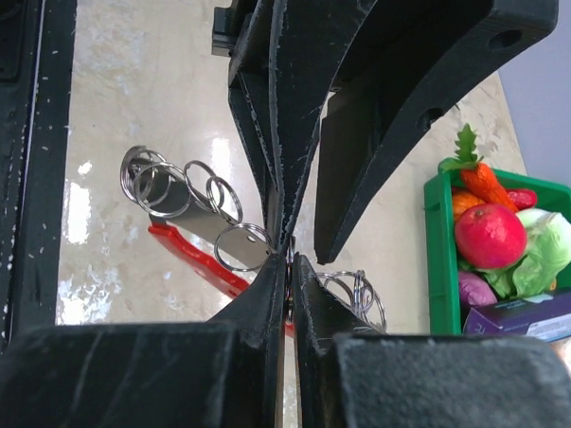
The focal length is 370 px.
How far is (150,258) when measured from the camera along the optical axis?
16.43 inches

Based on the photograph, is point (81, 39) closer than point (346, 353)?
No

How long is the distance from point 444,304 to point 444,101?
406 millimetres

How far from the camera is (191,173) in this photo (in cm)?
45.9

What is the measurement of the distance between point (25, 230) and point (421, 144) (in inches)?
21.21

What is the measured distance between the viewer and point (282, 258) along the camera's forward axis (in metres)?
0.137

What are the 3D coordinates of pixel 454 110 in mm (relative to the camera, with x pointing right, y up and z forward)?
(286, 176, 625)

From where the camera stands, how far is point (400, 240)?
1.706 ft

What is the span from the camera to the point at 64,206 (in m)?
0.408

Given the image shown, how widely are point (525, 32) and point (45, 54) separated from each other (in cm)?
52.3

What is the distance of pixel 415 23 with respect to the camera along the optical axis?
4.30 inches

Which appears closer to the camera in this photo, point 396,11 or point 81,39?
point 396,11

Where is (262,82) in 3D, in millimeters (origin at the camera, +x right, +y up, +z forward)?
(-9, 52, 147)

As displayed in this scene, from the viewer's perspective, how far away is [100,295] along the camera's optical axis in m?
0.393

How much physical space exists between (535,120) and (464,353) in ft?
2.435

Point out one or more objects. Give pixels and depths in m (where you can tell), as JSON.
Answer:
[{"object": "green tray", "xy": [432, 267], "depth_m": 0.508}, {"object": "keyring", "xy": [242, 246]}, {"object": "red tag", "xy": [193, 257]}]

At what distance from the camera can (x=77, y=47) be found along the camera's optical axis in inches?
18.23

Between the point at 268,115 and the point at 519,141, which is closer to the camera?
the point at 268,115
